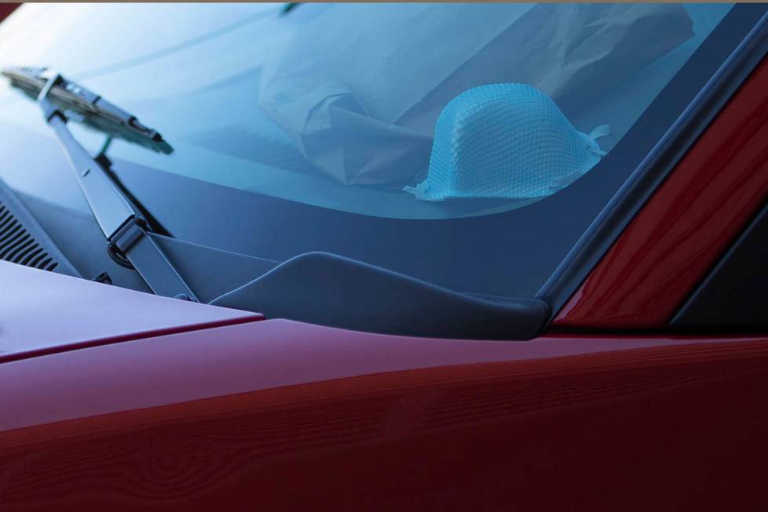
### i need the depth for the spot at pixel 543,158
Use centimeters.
approximately 79.4 centimetres

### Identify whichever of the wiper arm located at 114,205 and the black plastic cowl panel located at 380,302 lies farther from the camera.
the wiper arm

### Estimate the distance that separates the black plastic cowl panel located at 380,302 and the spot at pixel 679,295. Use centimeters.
approximately 18.0 centimetres

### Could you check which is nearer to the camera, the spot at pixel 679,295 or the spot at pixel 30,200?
the spot at pixel 679,295

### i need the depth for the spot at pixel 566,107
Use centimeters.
approximately 82.7 centimetres

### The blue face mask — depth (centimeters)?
approximately 80.1 centimetres

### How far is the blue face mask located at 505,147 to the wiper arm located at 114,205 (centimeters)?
approximately 27.7 centimetres

